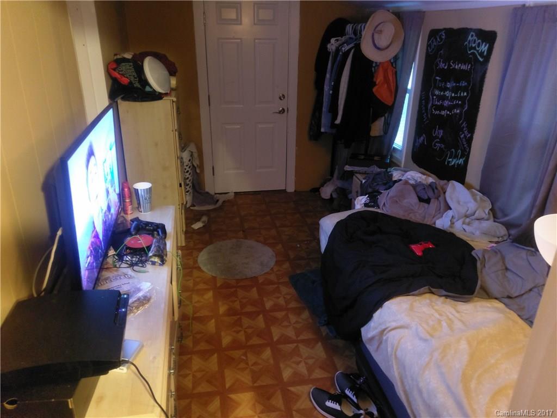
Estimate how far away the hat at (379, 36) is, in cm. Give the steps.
Edges: (381, 9), (381, 62)
True size ~ 37.7 cm
Apparent size = 62 - 9 = 53 px
Focal length ~ 420 px
Distance from the camera = focal length * true size / apparent size = 420 * 37.7 / 53 = 298.8 cm
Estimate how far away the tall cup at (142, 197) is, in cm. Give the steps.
Edges: (142, 181), (142, 213)
True size ~ 15.9 cm
Apparent size = 213 - 181 = 32 px
Distance from the camera = focal length * true size / apparent size = 420 * 15.9 / 32 = 208.7 cm
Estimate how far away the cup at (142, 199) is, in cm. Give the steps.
Edges: (142, 181), (142, 213)
True size ~ 15.9 cm
Apparent size = 213 - 181 = 32 px
Distance from the camera = focal length * true size / apparent size = 420 * 15.9 / 32 = 208.7 cm
